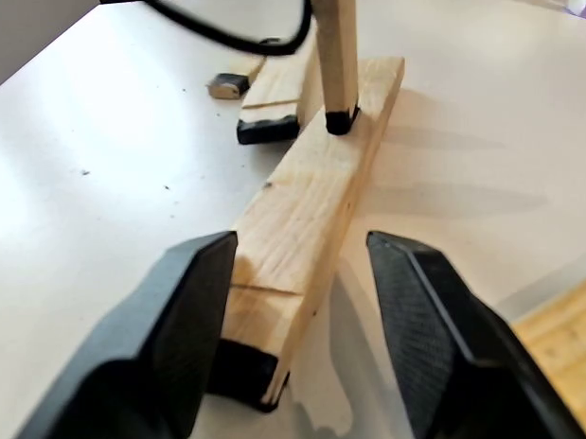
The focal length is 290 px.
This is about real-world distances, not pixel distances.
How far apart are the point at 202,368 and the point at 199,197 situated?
0.107m

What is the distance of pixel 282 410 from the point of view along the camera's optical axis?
0.298 feet

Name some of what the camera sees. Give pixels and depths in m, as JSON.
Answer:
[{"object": "wooden leg", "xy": [318, 198], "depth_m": 0.123}, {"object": "white table", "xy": [100, 179], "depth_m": 0.176}]

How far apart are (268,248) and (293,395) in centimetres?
5.1

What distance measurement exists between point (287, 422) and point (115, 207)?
138 millimetres

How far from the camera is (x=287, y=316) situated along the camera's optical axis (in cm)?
8.8

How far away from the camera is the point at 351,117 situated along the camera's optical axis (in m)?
0.154

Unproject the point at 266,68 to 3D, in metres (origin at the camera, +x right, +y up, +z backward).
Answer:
(-0.021, 0.118, -0.231)

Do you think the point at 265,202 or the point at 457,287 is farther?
the point at 265,202

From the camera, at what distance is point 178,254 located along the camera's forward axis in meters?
0.071

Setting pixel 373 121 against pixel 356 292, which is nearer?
pixel 356 292

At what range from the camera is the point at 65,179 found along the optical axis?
7.02 inches

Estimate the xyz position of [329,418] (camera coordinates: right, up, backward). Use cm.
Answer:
(1.2, -6.3, -8.9)

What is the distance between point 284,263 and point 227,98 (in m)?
0.178

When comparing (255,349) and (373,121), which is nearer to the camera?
(255,349)

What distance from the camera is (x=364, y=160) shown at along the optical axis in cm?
14.3

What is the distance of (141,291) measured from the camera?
2.39 inches

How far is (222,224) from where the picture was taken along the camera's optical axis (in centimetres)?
14.6
